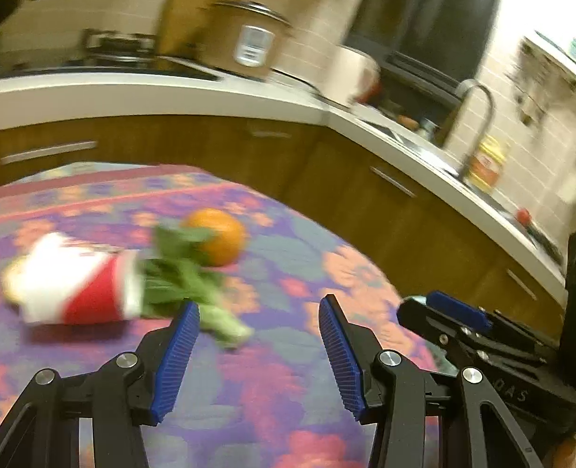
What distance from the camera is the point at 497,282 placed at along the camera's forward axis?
658 mm

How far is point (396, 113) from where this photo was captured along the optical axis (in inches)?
49.22

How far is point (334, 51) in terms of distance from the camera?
0.93 meters

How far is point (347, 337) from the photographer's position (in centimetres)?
9.1

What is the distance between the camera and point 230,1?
634mm

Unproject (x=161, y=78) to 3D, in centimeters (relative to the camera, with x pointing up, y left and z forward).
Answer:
(26.8, 21.1, 41.0)

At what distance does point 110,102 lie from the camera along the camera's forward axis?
31.8cm

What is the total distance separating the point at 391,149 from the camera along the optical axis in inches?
29.28

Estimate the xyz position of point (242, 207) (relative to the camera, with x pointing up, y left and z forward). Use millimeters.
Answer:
(35, 58, 374)

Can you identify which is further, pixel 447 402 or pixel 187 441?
pixel 187 441

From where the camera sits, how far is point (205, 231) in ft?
0.75

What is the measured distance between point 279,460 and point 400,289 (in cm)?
77.6

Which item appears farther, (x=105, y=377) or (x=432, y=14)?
(x=432, y=14)

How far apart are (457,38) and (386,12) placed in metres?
0.41

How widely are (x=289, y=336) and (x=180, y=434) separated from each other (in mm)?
125

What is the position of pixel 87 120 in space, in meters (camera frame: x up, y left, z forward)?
(0.160, 0.275, 0.309)

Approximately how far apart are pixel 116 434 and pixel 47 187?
1.114 ft

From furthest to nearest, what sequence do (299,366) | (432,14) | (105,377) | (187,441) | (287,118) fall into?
(432,14), (287,118), (299,366), (187,441), (105,377)

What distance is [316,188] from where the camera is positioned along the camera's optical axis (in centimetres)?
92.1

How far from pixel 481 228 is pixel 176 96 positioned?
2.508 ft

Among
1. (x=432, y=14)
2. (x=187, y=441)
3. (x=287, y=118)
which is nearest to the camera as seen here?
(x=187, y=441)

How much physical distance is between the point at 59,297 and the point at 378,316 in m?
0.30

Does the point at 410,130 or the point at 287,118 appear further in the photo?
the point at 410,130
